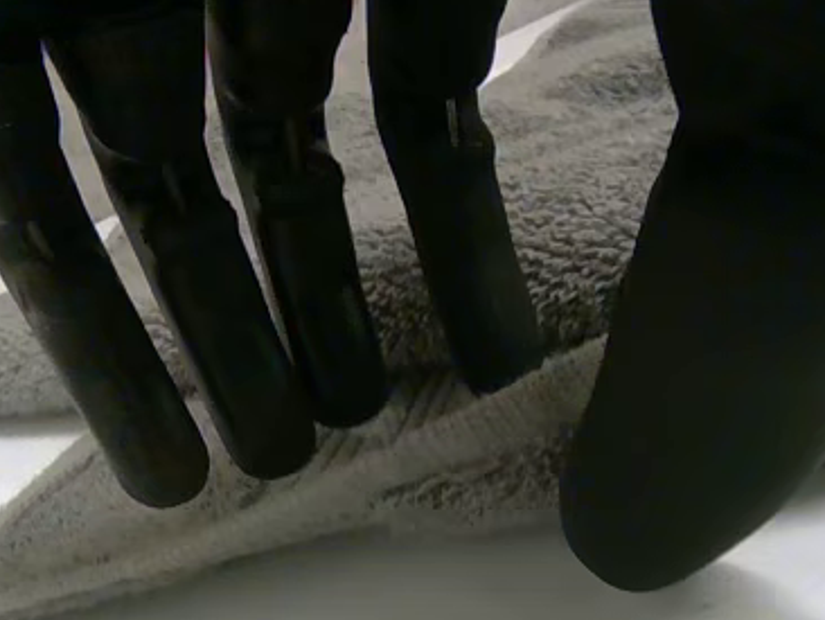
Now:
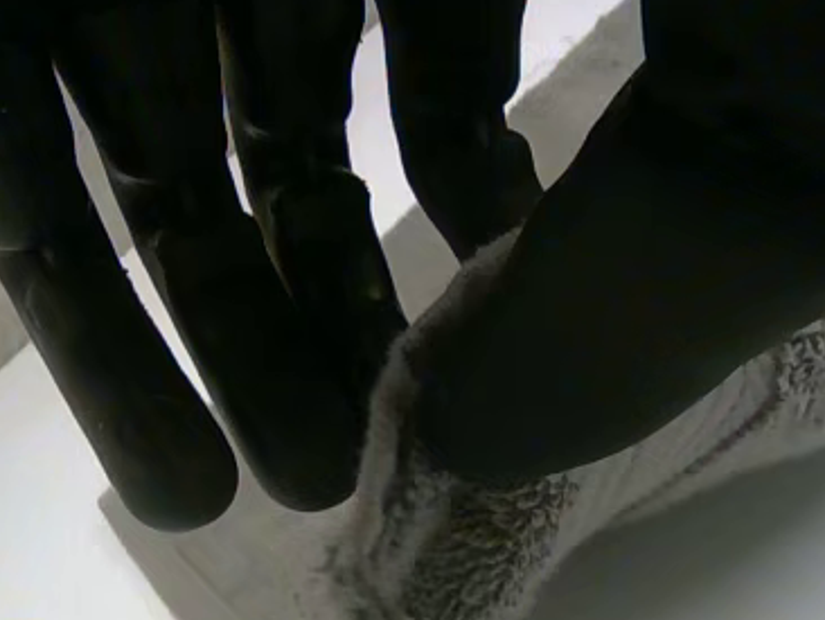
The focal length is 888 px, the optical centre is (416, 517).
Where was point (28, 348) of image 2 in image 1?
out of view
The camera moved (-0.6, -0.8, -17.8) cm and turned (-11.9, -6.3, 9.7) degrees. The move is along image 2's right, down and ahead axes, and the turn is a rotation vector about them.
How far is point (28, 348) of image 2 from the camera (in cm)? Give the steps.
Match in image 1: out of view, so can't triangulate
Depth by eye ~ 70.0 cm
